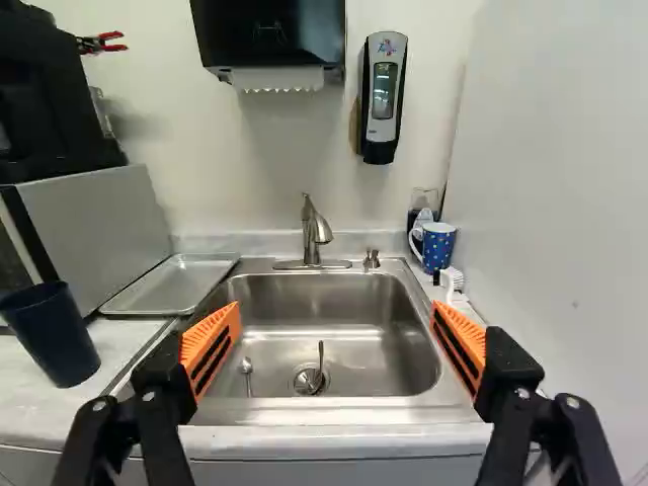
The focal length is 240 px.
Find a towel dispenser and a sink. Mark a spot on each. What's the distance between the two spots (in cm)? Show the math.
Towel dispenser: pixel (270, 34), depth ≈ 46.2 cm
Sink: pixel (324, 415), depth ≈ 36.4 cm
Offset in the image plane ≈ 67.7 cm
Depth offset = 46.2 - 36.4 = 9.8 cm
Distance = sqrt(offset in the image plane^2 + depth offset^2) = sqrt(67.7^2 + 9.8^2) = 68.4 cm
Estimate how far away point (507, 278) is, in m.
0.475
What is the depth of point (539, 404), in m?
0.103
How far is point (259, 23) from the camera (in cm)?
45.4
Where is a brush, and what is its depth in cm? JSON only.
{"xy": [455, 282], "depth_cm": 62.4}
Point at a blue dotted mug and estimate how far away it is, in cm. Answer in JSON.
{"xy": [435, 248], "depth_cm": 68.2}
